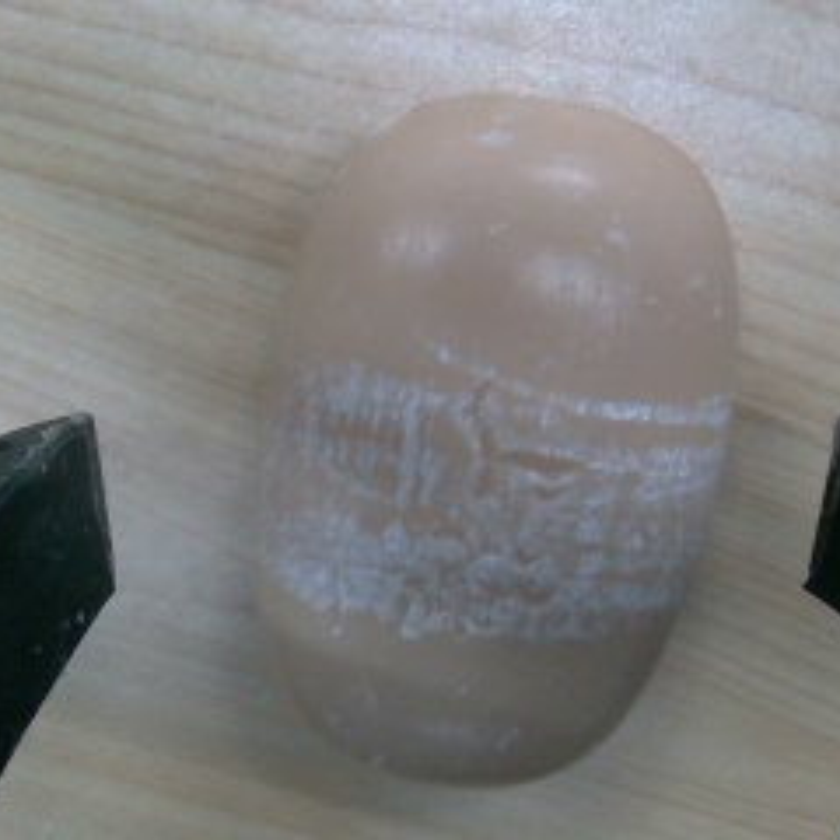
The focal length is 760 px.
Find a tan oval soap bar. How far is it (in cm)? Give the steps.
Position in the image: (498, 425)
Edges: (277, 402), (718, 479)
Apparent span = sqrt((718 - 277)^2 + (479 - 402)^2) = 448 px
Real span ≈ 5.3 cm
Depth = focal length * real span / apparent span = 760 * 5.3 / 448 = 9.0 cm
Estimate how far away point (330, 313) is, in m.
0.086
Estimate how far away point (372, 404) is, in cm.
8.5
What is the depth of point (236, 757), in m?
0.129
